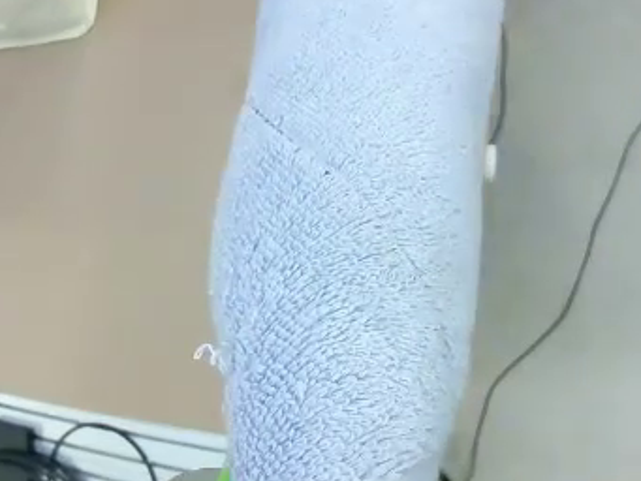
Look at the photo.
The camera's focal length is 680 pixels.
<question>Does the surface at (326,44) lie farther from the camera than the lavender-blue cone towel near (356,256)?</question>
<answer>Yes</answer>
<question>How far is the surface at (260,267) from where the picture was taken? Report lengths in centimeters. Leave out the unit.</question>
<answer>11.8</answer>
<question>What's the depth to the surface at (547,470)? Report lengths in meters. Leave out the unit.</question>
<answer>1.341</answer>
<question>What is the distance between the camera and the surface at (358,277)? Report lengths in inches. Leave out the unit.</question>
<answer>4.5</answer>
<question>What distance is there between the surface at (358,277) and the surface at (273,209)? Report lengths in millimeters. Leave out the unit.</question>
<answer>21</answer>
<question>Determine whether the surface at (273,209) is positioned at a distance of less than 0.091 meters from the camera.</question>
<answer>No</answer>
